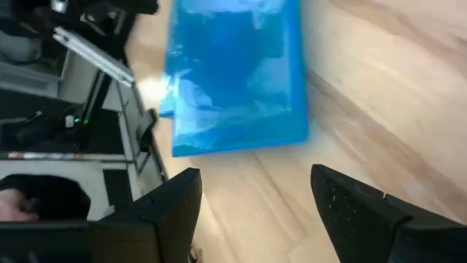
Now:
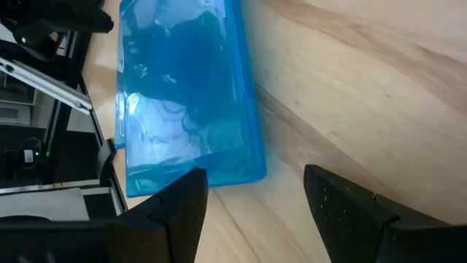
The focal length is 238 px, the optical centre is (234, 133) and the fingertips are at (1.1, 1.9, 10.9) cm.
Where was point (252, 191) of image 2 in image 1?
[293, 154]
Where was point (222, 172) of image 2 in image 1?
[266, 133]
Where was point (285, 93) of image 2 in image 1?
[329, 73]
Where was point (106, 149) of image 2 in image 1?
[147, 118]
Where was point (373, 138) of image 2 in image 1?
[407, 112]
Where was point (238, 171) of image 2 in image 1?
[282, 133]
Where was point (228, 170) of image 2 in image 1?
[272, 132]
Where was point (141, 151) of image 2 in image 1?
[189, 116]
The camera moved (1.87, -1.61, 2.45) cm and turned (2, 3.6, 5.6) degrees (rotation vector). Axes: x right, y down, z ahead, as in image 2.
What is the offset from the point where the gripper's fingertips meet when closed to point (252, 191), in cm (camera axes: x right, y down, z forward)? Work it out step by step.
Same point in image 1: (293, 154)
Lens distortion: small
Without the rotation = (293, 154) rotated by (-2, -3.6, -5.6) degrees = (280, 157)
Shift in y = 157 - 191 = -34 px
Pixels from centre = 157 - 133 = 24 px
Depth = (focal length * move down - pixels from centre * move ahead) / shift = (238 * (-1.61) - 24 * 2.45) / (-34) = (-383.18 - 58.8) / (-34) = -441.98 / (-34) = 13.0 cm
Right of the camera = (x - centre x) * depth / focal length = (252 - 234) * 13.0 / 238 = 1.0 cm
Down from the camera = (y - centre y) * depth / focal length = (191 - 133) * 13.0 / 238 = 3.2 cm
Offset = (right, down, depth) - fingertips = (1.0, 3.2, 13.0) - (1.1, 1.9, 10.9) = (-0.1, 1.3, 2.1) cm
Between the fingers? no
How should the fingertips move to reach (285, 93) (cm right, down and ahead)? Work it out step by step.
Same point in image 1: (329, 73)
Lens distortion: small
Without the rotation = (329, 73) rotated by (-2, -3.6, -5.6) degrees = (306, 75)
Shift in x = 306 - 285 = 21 px
Pixels from centre = 306 - 234 = 72 px
Depth = (focal length * move right - pixels from centre * move ahead) / shift = (238 * 1.87 - 72 * 2.45) / 21 = (445.06 - 176.4) / 21 = 268.66 / 21 = 12.8 cm
Right of the camera = (x - centre x) * depth / focal length = (285 - 234) * 12.8 / 238 = 2.7 cm
Down from the camera = (y - centre y) * depth / focal length = (93 - 133) * 12.8 / 238 = -2.2 cm
Offset = (right, down, depth) - fingertips = (2.7, -2.2, 12.8) - (1.1, 1.9, 10.9) = (1.6, -4.1, 1.9) cm
Between the fingers? no
